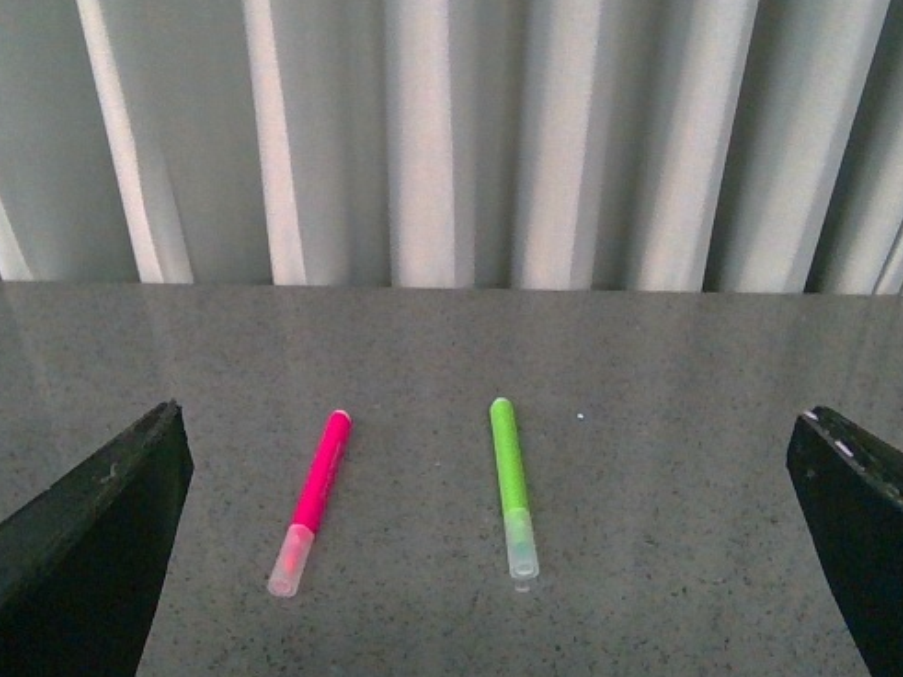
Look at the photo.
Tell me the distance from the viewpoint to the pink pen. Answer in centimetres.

44.8 cm

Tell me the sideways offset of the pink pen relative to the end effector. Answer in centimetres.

Left 6.5 cm

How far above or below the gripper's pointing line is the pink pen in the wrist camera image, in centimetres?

Down 26.4 cm

